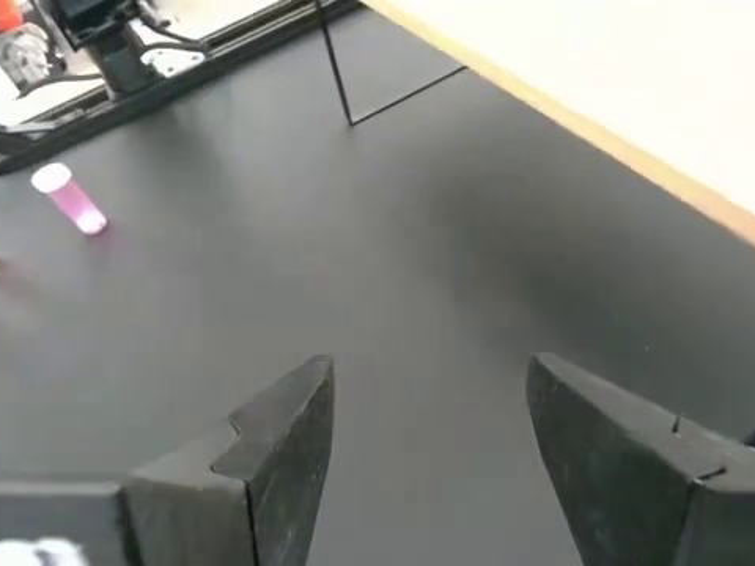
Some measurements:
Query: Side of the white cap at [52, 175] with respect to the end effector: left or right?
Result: Left
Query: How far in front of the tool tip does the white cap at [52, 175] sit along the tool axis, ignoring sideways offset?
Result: 33.2cm
